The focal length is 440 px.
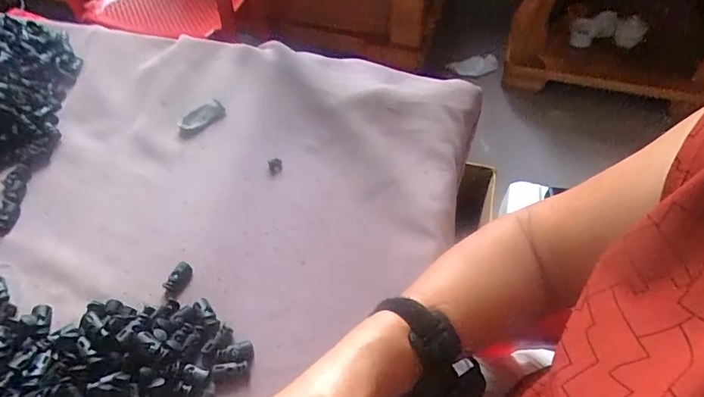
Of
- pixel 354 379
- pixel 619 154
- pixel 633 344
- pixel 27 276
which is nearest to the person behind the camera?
pixel 633 344

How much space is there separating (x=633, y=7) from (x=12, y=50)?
1450mm

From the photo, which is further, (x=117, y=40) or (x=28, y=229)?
(x=117, y=40)

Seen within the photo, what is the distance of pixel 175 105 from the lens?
54.3cm

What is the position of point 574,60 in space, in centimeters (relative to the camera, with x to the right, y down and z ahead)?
(66.2, -41.1, 130.0)

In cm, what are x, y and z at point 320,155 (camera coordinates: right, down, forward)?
(-3.4, -4.6, 47.2)

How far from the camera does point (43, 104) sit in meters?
0.533

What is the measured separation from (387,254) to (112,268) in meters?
0.252

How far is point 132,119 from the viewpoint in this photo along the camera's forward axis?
529mm

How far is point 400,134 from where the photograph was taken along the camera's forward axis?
487 mm

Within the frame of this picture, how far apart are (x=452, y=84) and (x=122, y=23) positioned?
1055 millimetres

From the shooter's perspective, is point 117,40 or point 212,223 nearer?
point 212,223

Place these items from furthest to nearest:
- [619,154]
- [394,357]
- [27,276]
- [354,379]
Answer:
1. [619,154]
2. [27,276]
3. [394,357]
4. [354,379]

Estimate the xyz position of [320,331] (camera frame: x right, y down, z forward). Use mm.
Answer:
(-26, 109, 360)

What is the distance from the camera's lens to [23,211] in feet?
1.447

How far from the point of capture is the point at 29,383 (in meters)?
0.308

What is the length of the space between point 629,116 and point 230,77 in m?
1.395

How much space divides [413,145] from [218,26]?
81.5 centimetres

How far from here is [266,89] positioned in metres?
0.544

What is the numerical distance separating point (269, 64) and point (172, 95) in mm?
128

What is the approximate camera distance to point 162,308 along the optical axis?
362mm

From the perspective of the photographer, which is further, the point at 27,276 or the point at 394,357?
the point at 27,276

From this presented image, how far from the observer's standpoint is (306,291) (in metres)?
0.381
